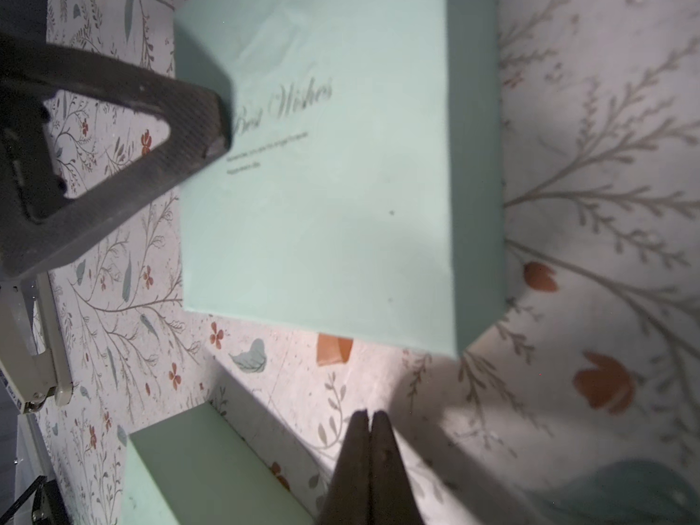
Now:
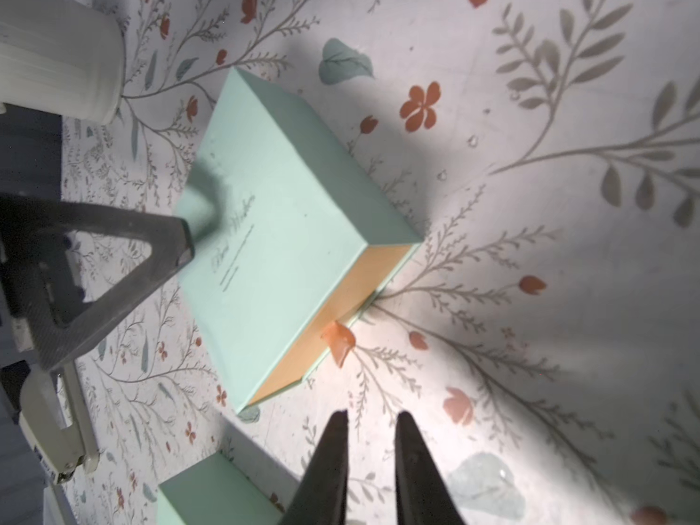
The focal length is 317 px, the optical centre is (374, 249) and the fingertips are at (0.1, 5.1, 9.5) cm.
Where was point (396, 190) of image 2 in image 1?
[533, 34]
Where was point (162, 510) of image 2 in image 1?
[133, 464]
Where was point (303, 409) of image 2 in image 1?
[328, 363]
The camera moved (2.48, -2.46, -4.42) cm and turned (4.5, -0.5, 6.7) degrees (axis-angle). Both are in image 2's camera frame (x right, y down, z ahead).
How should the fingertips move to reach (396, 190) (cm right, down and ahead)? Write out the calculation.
Match in image 1: (533, 34)
Lens distortion: small
With the camera's turn undone = (533, 34) rotated by (-4.5, 0.5, -6.7) degrees = (505, 52)
Disparity in y = 52 − 190 = -138 px
Pixels from centre = 52 − 249 = -197 px
Depth = (focal length × move down − pixels from centre × move ahead) / disparity = (317 × (-2.46) − (-197) × (-4.42)) / (-138) = (-779.82 − 870.74) / (-138) = -1650.56 / (-138) = 12.0 cm
Right of the camera = (x − centre x) × depth / focal length = (396 − 374) × 12.0 / 317 = 0.8 cm
Down from the camera = (y − centre y) × depth / focal length = (190 − 249) × 12.0 / 317 = -2.2 cm
From the fingertips = (right, down, depth) − fingertips = (0.8, -2.2, 12.0) − (0.1, 5.1, 9.5) = (0.7, -7.3, 2.5) cm
Would the fingertips close on that exact spot? no
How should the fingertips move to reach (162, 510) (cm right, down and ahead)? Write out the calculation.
Match in image 1: (133, 464)
Lens distortion: small, but non-square pixels can throw off triangulation
Depth ≈ 16.9 cm
Right of the camera ≈ -11.3 cm
Down from the camera ≈ 13.0 cm
From the fingertips = (right, down, depth) − fingertips = (-11.3, 13.0, 16.9) − (0.1, 5.1, 9.5) = (-11.4, 7.9, 7.4) cm
Would the fingertips close on that exact spot? no
